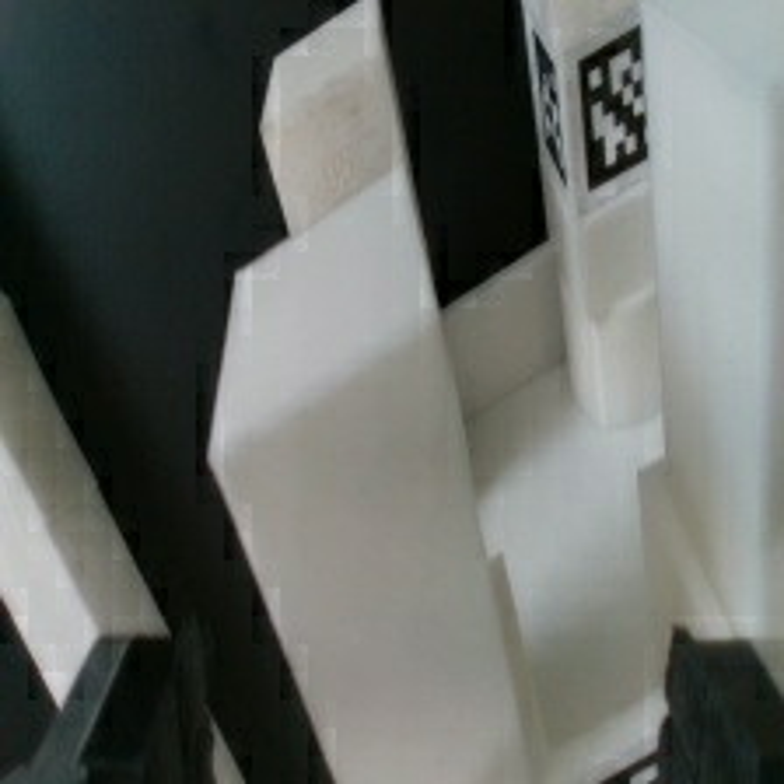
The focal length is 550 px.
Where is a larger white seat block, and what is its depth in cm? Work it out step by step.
Position in the image: (337, 456)
Endpoints: (237, 520), (470, 475)
Size in the image = √((470 - 237)² + (520 - 475)²) = 237 px
Actual size ≈ 3.9 cm
Distance = focal length · actual size / size in the image = 550 · 3.9 / 237 = 9.1 cm
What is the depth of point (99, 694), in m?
0.073
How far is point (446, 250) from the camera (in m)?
0.193
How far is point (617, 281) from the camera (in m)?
0.187
